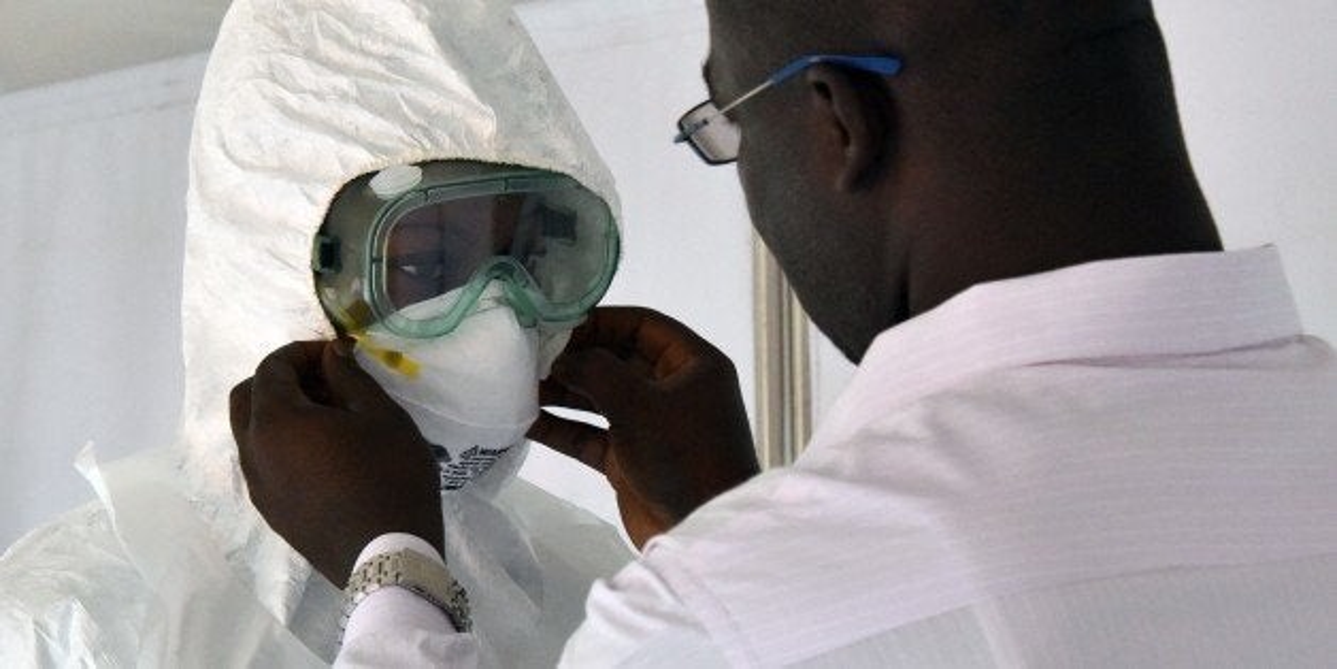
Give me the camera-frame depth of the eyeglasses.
roughly 116 cm
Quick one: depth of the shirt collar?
roughly 98 cm
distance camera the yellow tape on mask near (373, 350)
roughly 148 cm
